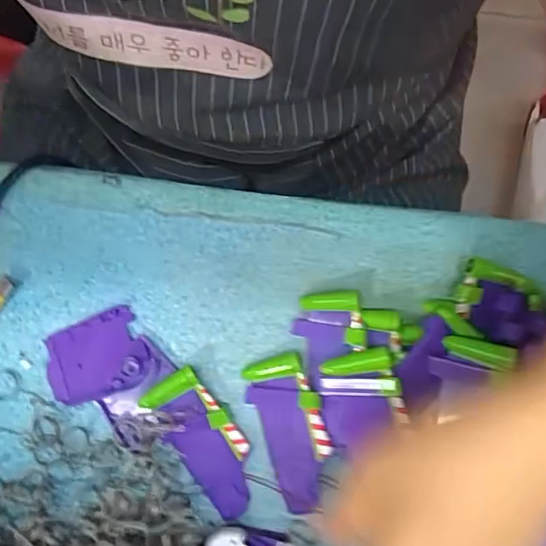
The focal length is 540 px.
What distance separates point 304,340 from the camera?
0.333 metres

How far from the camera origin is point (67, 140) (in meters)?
0.497

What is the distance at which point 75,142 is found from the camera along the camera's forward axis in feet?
1.620

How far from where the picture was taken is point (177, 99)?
1.170ft

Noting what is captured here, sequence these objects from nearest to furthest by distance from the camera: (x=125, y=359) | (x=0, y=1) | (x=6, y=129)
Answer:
(x=125, y=359) < (x=6, y=129) < (x=0, y=1)

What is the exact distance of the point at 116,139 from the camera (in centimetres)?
47.5

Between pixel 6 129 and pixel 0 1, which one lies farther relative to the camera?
pixel 0 1

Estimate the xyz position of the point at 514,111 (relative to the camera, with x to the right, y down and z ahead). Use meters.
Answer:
(0.513, -0.343, 1.150)

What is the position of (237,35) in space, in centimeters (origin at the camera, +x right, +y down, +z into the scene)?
(-2.0, -13.0, 29.6)

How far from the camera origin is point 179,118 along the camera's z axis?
0.368 meters

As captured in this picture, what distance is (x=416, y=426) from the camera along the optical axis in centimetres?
29.9

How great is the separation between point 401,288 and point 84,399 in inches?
8.10

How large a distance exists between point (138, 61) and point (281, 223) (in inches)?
5.25

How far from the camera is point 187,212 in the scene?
35.3 cm

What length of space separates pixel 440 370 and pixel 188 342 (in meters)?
0.151

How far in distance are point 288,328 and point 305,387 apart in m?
0.038

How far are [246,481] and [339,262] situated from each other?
145mm

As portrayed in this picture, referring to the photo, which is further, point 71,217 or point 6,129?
point 6,129

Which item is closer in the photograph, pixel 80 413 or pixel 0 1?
pixel 80 413

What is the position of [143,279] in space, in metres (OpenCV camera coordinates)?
(-0.082, 0.004, 0.346)

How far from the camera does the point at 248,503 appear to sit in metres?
0.321

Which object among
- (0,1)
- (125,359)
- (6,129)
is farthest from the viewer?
(0,1)

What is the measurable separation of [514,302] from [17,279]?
296 mm
